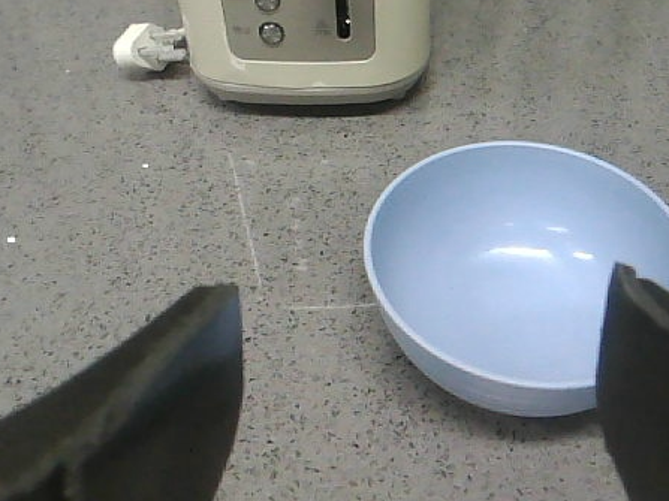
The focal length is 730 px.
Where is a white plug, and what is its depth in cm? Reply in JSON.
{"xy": [145, 48], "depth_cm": 47.4}
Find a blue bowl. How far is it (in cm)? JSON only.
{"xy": [496, 240], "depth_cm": 35.8}
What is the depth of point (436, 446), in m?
0.289
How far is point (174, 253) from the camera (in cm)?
36.8
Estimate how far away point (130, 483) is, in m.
0.076
